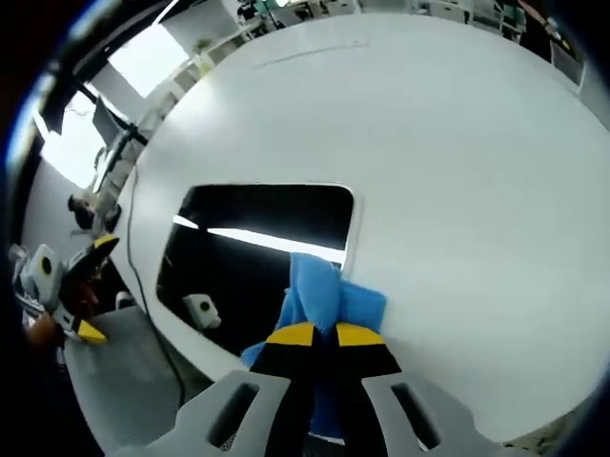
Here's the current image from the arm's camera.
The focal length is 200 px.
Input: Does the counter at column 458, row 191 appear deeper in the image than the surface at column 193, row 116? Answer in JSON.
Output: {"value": false}
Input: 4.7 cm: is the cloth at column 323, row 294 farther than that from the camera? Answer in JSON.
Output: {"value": true}
